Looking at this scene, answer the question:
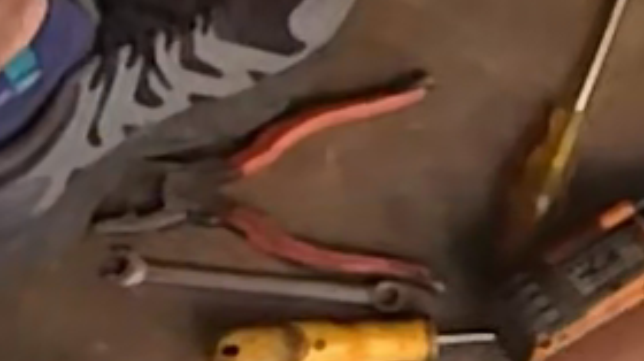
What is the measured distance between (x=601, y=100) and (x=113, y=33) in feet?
0.906

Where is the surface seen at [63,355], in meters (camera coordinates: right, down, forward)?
(-0.137, 0.094, 0.805)

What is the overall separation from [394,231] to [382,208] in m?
0.016

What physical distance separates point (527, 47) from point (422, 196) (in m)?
0.113

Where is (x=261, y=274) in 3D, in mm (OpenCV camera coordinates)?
(-33, 51, 800)

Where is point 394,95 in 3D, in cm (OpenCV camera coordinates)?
(4.1, -4.8, 81.8)

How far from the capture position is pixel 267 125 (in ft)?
2.701

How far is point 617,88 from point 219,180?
230 mm

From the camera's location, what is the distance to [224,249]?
31.75 inches

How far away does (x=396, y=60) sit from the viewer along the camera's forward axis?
841mm

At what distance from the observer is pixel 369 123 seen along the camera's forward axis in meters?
0.824

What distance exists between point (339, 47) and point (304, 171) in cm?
8.2

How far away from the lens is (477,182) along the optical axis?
0.799 meters

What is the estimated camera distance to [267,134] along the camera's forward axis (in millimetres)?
822

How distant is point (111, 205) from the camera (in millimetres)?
818

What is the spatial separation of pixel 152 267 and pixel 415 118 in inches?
6.54

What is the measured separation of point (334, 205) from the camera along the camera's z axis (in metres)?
0.805

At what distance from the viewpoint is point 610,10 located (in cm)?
83.8
